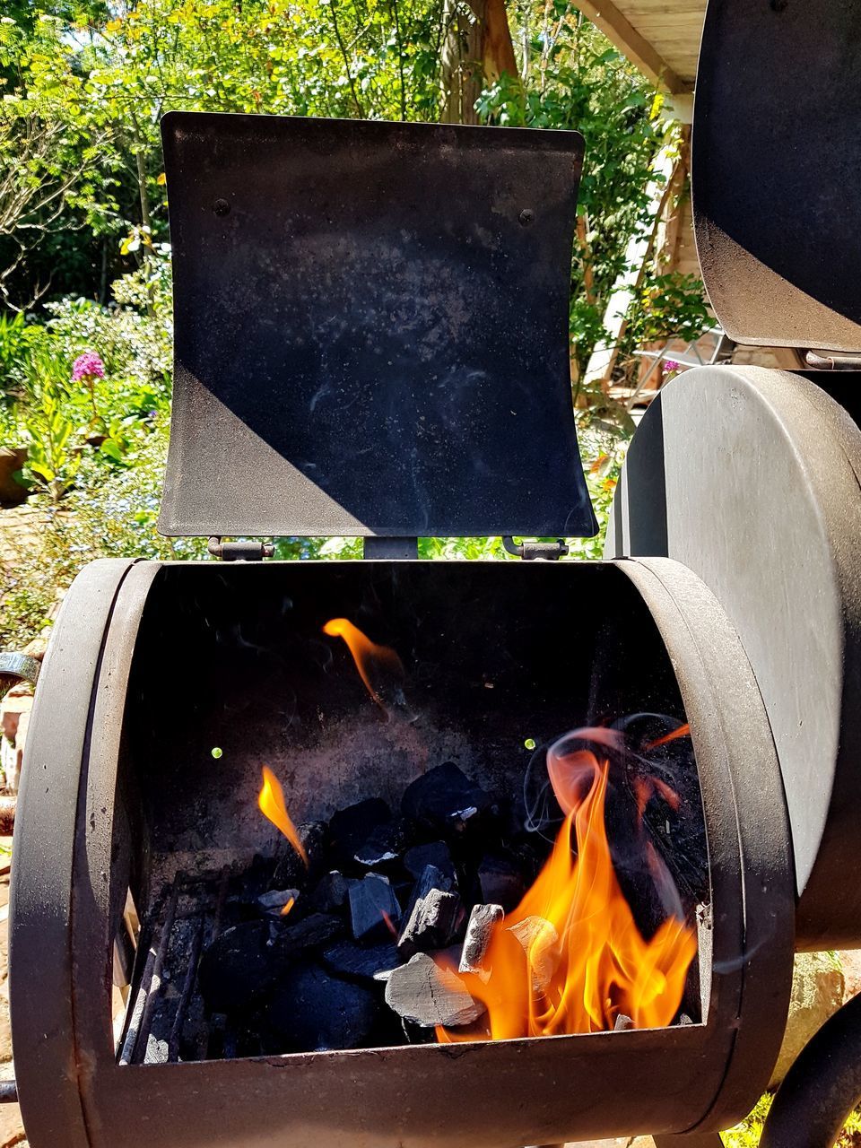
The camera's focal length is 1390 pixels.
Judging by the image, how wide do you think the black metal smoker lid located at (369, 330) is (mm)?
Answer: About 350 millimetres.
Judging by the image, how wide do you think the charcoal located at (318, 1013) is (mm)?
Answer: About 74 millimetres.
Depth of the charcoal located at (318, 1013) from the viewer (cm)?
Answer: About 88.3 centimetres.
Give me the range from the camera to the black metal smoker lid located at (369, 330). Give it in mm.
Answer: About 1097 millimetres.
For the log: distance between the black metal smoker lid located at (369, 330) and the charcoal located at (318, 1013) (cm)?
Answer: About 51.9 centimetres.
